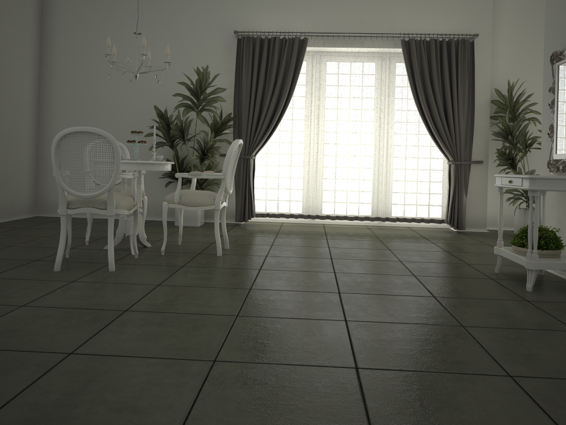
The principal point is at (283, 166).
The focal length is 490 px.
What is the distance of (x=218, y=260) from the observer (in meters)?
4.14

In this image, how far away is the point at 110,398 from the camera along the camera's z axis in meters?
1.68

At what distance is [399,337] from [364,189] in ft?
14.4

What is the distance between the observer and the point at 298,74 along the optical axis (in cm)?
662

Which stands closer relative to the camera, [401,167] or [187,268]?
[187,268]

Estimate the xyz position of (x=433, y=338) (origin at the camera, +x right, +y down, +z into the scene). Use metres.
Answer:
(0.73, 0.84, 2.38)

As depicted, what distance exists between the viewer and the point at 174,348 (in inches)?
84.8

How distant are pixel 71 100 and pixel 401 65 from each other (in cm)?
473

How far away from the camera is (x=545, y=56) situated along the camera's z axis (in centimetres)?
431

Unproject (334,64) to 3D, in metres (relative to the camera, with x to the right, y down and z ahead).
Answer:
(0.72, -1.42, 6.81)

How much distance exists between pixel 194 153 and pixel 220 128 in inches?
27.0

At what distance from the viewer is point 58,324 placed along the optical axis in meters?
2.42

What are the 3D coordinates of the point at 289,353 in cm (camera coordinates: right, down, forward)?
(3, 82, 213)

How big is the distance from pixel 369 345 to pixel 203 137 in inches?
179

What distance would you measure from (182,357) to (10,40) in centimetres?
587

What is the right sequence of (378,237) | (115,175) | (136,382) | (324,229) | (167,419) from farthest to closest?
1. (324,229)
2. (378,237)
3. (115,175)
4. (136,382)
5. (167,419)

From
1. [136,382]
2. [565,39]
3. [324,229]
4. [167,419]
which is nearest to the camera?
[167,419]

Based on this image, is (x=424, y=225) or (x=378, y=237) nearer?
(x=378, y=237)

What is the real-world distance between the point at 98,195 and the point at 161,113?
121 inches

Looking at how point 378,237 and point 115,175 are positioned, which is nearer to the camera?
point 115,175

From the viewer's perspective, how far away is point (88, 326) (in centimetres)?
241

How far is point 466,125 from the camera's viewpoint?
6541 millimetres

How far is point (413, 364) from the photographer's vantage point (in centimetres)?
205
